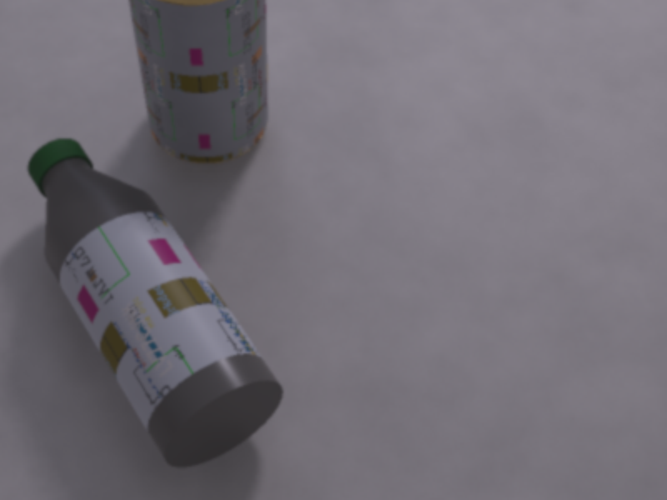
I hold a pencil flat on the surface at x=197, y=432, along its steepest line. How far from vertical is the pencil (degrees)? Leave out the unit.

0

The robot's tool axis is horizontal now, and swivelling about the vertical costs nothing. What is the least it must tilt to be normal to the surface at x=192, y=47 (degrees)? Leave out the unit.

0

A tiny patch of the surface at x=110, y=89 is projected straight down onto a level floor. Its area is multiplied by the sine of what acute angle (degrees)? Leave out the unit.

90

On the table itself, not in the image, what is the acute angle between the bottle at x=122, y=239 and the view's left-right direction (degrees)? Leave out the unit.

57

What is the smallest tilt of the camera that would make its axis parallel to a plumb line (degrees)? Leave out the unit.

34

